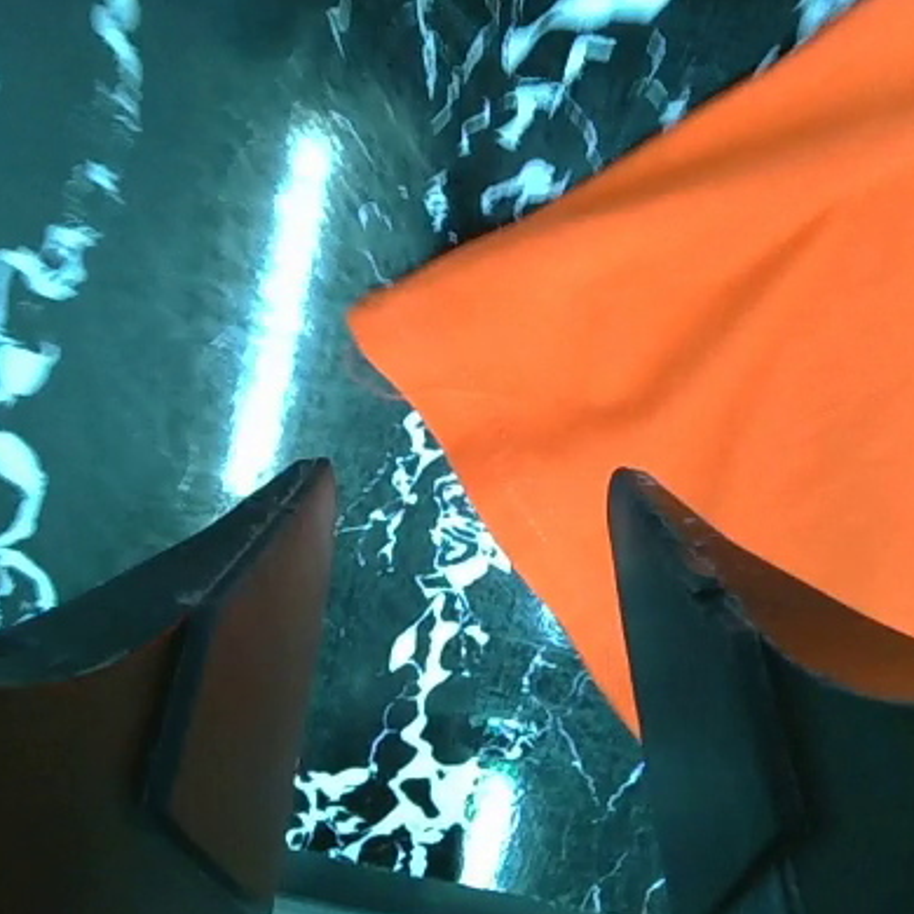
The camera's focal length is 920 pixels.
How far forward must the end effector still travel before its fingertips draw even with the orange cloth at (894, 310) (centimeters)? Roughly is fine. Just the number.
10
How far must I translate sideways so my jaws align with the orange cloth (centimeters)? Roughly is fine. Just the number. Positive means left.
-12
